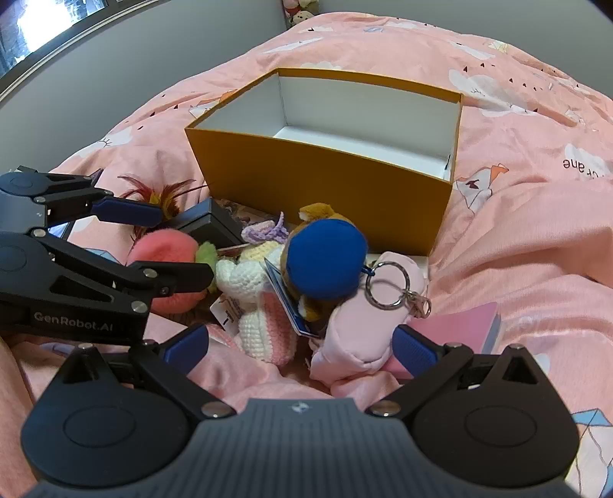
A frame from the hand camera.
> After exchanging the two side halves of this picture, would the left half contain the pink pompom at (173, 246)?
No
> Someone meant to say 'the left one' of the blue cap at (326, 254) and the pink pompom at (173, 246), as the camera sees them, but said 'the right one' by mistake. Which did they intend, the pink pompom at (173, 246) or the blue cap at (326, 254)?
The pink pompom
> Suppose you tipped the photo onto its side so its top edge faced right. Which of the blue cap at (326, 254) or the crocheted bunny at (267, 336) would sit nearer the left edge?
The crocheted bunny
